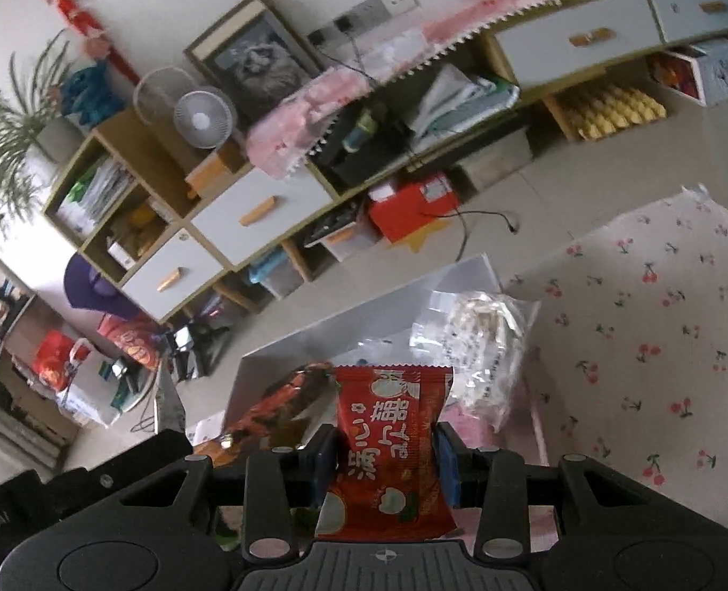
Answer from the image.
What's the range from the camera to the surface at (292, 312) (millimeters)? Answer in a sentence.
In camera coordinates, the surface at (292, 312) has a depth of 1153 millimeters.
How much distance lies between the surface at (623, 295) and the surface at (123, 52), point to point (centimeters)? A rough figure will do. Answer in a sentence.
The actual distance between the surface at (623, 295) and the surface at (123, 52) is close to 139 centimeters.
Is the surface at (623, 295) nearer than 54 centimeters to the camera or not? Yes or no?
yes
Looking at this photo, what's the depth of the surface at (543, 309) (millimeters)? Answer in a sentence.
Measured from the camera, the surface at (543, 309) is 267 millimeters away.
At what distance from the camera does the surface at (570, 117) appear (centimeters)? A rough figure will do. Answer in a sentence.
From the viewpoint of this photo, the surface at (570, 117) is 90 centimeters away.
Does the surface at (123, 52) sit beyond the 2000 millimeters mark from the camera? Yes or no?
no
